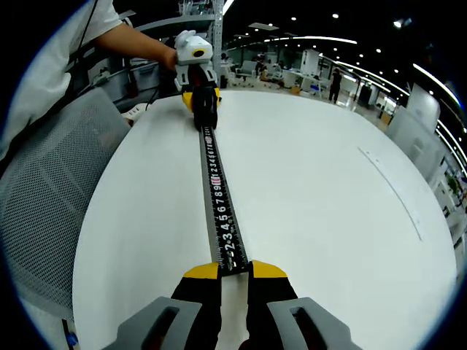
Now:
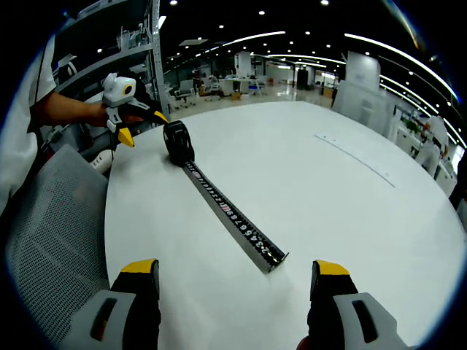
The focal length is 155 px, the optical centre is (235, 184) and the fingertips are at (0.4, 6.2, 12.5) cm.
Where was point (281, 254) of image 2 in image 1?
[244, 261]
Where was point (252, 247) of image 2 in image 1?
[216, 237]
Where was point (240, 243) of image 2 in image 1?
[208, 226]
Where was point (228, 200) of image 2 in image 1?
[223, 173]
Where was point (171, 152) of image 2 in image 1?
[196, 114]
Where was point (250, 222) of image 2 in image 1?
[232, 206]
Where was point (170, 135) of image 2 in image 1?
[196, 95]
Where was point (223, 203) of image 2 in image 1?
[217, 175]
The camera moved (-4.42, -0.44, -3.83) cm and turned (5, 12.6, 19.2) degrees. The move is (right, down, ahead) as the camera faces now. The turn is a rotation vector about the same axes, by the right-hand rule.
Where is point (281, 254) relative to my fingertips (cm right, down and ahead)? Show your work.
Same point in image 1: (244, 261)
Lens distortion: small
With the camera's turn undone = (244, 261) rotated by (-5, -12.6, -19.2) degrees = (238, 276)
Disparity in x = 238 - 281 = -43 px
Pixels from centre = 238 - 235 = 3 px
Depth = (focal length * move right - pixels from centre * move ahead) / disparity = (155 * (-4.42) - 3 * (-3.83)) / (-43) = (-685.1 - (-11.49)) / (-43) = -673.61 / (-43) = 15.7 cm
Right of the camera ~ 5.2 cm
Down from the camera ~ 7.9 cm
From the fingertips = (right, down, depth) - fingertips = (5.2, 7.9, 15.7) - (0.4, 6.2, 12.5) = (4.8, 1.7, 3.2) cm
Is that point where the fingertips would close? no
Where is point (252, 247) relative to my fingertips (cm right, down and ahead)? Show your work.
Same point in image 1: (216, 237)
Lens distortion: small
With the camera's turn undone = (216, 237) rotated by (-5, -12.6, -19.2) degrees = (202, 264)
Disparity in x = 202 - 252 = -50 px
Pixels from centre = 202 - 235 = -33 px
Depth = (focal length * move right - pixels from centre * move ahead) / disparity = (155 * (-4.42) - (-33) * (-3.83)) / (-50) = (-685.1 - 126.39) / (-50) = -811.49 / (-50) = 16.2 cm
Right of the camera ~ 1.9 cm
Down from the camera ~ 7.0 cm
From the fingertips = (right, down, depth) - fingertips = (1.9, 7.0, 16.2) - (0.4, 6.2, 12.5) = (1.5, 0.8, 3.7) cm
Is that point where the fingertips would close? no
